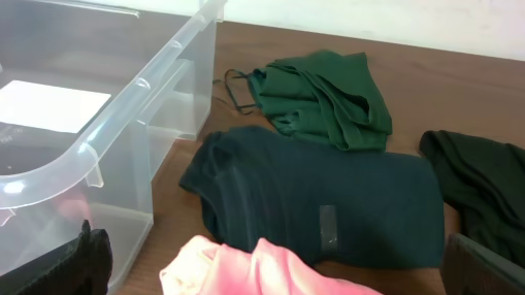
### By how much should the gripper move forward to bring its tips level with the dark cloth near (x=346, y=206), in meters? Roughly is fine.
Around 0.14m.

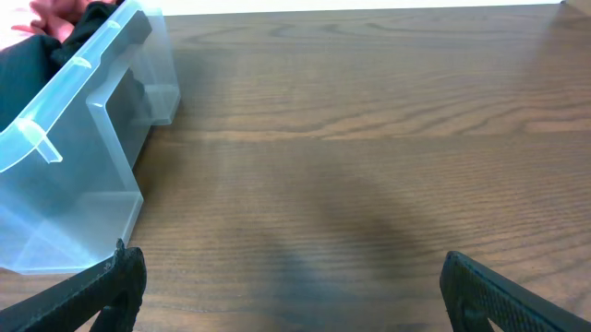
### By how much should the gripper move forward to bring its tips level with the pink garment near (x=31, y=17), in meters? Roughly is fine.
Around 0.16m.

